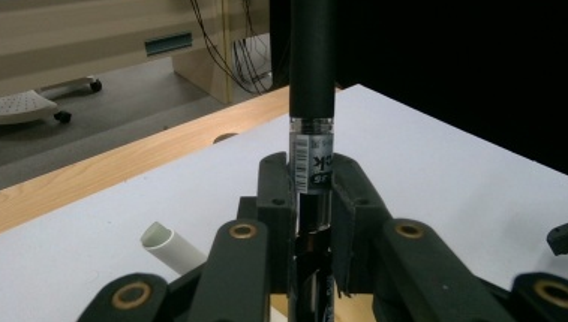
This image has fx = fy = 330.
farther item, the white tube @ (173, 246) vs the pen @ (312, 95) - The white tube.
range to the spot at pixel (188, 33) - 1429 millimeters.
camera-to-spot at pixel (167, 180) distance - 349 millimeters.
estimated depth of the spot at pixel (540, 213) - 338 millimeters.
